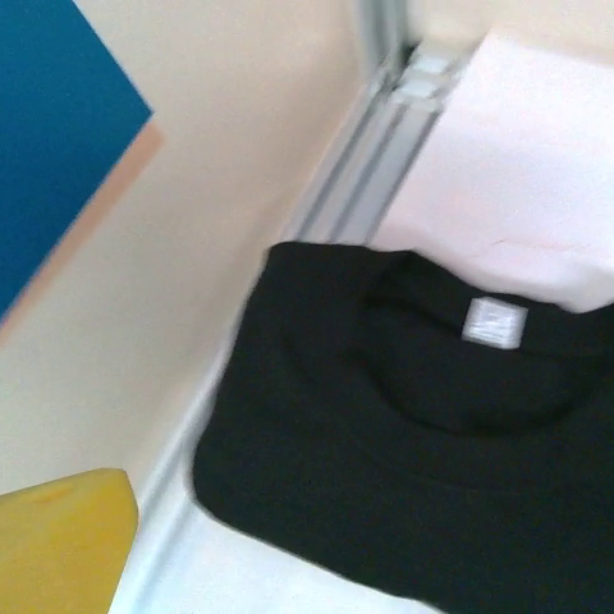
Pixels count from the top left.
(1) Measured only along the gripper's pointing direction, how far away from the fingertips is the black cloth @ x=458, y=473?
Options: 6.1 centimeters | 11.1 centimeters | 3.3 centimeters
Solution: 11.1 centimeters
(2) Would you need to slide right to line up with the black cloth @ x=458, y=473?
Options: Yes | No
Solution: Yes
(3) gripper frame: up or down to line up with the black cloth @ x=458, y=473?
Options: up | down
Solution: down
